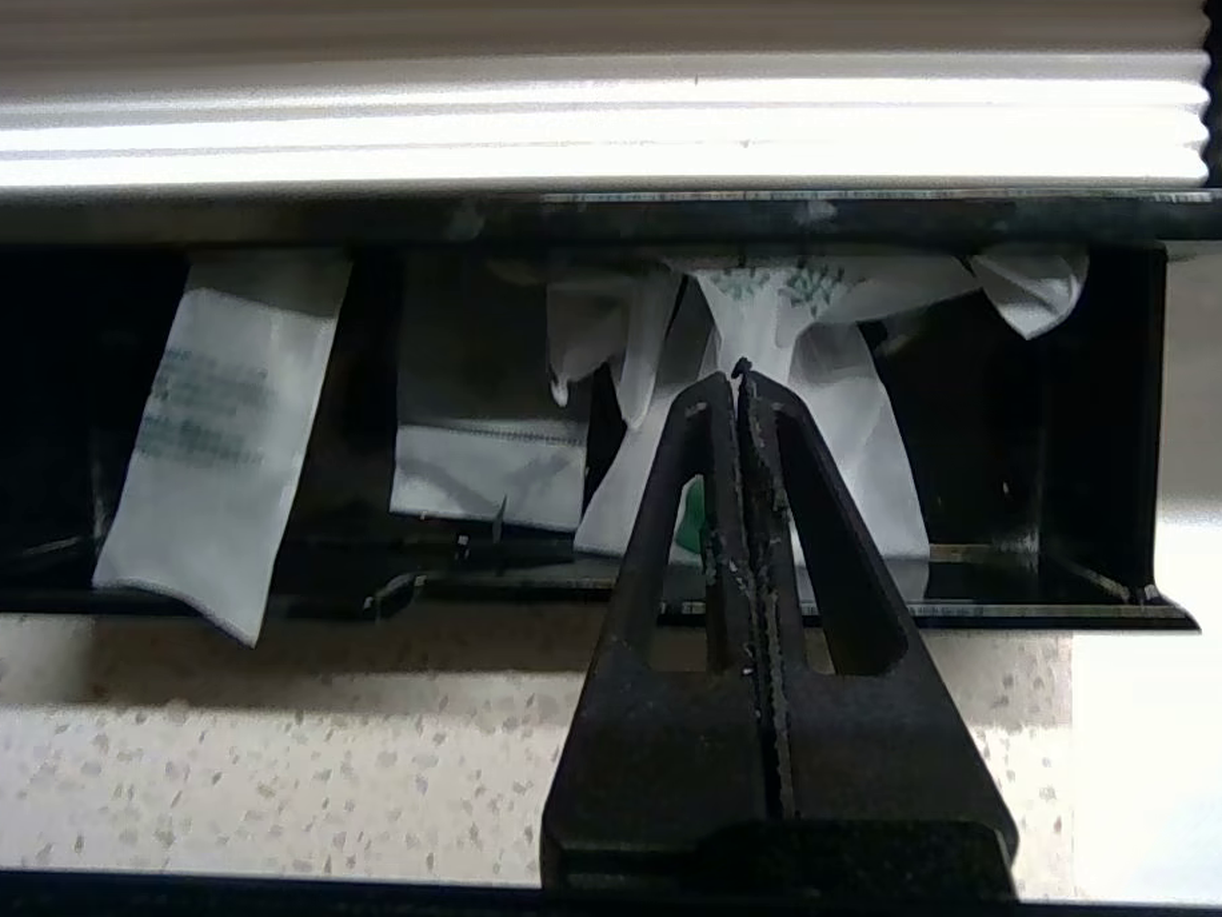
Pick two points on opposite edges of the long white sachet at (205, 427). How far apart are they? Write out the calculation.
Actual size ≈ 2.6 cm
Opposite edges: (143, 412), (305, 453)
Size in the image = √((305 - 143)² + (453 - 412)²) = 167 px
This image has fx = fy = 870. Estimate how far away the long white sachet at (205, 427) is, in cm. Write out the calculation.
Depth = focal length · actual size / size in the image = 870 · 2.6 / 167 = 13.5 cm
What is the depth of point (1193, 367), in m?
0.32
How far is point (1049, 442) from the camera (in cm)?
17.0
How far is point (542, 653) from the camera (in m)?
0.20
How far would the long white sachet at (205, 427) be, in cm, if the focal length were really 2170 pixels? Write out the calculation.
Depth = focal length · actual size / size in the image = 2170 · 2.6 / 167 = 33.8 cm
